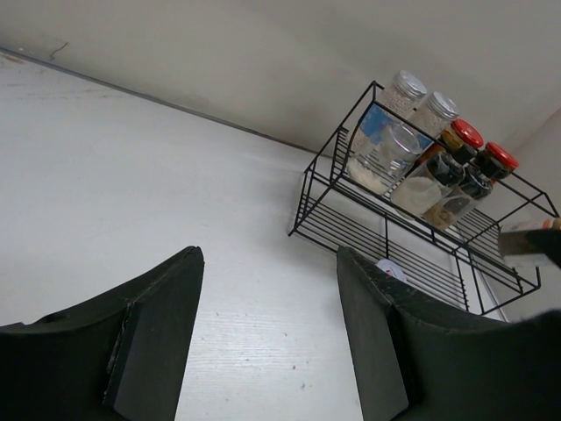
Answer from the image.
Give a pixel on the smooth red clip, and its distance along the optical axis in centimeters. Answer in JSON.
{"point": null, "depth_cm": null}
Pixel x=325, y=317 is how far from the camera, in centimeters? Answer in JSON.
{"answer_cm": 55.6}
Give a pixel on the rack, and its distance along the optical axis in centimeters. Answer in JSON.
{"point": [421, 254], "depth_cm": 79.1}
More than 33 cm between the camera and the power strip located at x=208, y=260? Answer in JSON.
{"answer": null}
